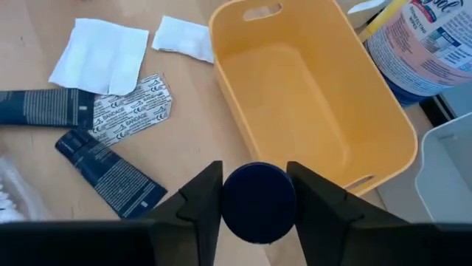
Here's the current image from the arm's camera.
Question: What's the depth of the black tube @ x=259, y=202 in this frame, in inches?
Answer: About 3.4 inches.

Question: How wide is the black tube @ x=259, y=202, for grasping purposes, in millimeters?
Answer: Probably around 27 millimeters.

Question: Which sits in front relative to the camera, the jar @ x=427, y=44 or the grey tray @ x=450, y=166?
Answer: The jar is in front.

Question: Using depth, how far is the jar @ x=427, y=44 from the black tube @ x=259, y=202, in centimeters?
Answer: Around 21.9 centimeters, point to point.

